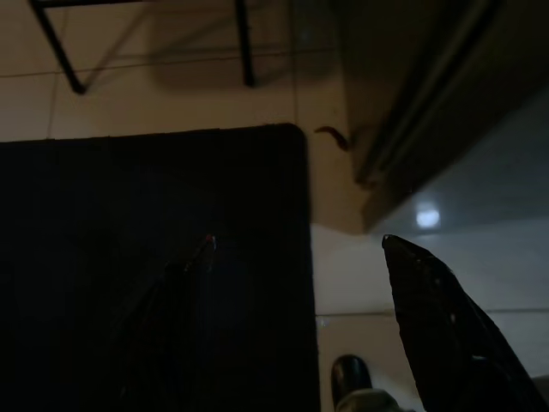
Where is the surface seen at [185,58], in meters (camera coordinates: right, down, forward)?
(-0.226, -0.366, 0.837)

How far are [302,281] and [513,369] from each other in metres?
0.603

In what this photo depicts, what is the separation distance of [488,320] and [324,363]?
60.5 centimetres

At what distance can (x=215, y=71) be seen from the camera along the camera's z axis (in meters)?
0.828

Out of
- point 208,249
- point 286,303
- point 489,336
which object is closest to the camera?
point 489,336

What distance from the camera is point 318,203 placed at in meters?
0.701

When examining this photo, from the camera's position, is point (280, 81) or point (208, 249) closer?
point (208, 249)

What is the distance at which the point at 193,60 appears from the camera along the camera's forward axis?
83.5 cm

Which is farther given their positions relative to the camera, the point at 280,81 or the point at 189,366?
the point at 280,81

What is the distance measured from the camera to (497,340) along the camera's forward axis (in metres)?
0.065

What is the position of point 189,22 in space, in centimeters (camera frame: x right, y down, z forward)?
(-22.3, -46.6, 85.5)

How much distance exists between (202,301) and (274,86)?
782 millimetres

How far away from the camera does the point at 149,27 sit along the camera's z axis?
2.811ft

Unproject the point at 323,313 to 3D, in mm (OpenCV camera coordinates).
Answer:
(86, 198, 644)

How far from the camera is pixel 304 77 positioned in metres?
0.813

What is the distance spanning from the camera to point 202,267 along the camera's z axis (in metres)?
0.095

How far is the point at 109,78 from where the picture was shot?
82.7cm

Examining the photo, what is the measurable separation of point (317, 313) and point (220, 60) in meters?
0.627

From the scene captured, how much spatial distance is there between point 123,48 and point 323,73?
0.500 m

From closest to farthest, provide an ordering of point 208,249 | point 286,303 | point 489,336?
point 489,336 → point 208,249 → point 286,303

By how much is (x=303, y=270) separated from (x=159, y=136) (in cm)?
43.8

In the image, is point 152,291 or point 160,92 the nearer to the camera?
point 152,291

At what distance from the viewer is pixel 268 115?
0.787 m
